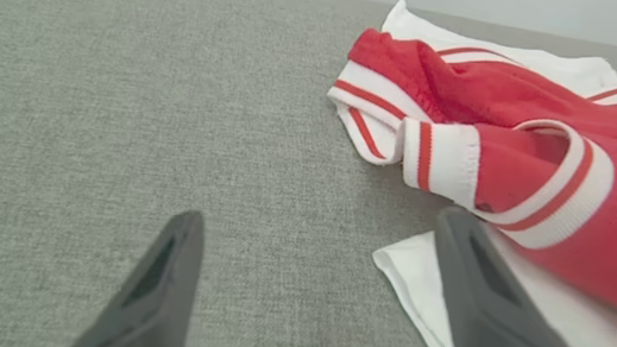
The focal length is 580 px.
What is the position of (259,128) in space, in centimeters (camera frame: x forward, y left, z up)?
(23.1, 1.9, 1.7)

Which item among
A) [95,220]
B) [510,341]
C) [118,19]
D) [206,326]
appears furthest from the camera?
[118,19]

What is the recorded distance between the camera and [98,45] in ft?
0.864

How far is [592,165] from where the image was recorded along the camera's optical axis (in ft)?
0.567

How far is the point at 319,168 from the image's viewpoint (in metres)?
0.219

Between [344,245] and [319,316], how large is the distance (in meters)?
0.031

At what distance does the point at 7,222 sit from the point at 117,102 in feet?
0.235

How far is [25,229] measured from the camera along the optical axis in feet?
0.568

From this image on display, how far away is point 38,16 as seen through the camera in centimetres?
27.9

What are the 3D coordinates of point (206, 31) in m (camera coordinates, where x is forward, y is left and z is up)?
(0.297, 0.052, 0.072)

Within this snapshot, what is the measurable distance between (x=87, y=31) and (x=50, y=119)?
75 millimetres

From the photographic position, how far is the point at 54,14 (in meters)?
0.281

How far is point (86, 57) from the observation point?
25.3 cm

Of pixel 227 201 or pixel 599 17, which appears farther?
pixel 599 17

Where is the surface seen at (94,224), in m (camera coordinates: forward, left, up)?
(0.179, 0.067, -0.016)

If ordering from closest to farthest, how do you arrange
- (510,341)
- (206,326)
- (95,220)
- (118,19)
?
(510,341)
(206,326)
(95,220)
(118,19)

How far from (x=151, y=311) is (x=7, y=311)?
93 millimetres

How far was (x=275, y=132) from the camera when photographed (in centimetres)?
23.2

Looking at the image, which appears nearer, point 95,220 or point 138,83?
point 95,220

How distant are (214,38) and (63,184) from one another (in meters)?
0.129

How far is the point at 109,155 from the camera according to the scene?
0.671 ft

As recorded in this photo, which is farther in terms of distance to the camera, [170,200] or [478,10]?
[478,10]

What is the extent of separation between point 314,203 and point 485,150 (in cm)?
6.3
